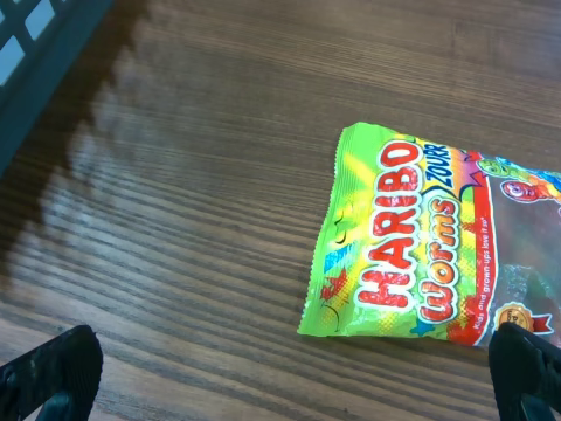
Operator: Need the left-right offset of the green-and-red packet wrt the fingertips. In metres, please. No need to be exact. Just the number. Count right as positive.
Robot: +0.09
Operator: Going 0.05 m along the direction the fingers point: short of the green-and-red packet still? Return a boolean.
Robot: true
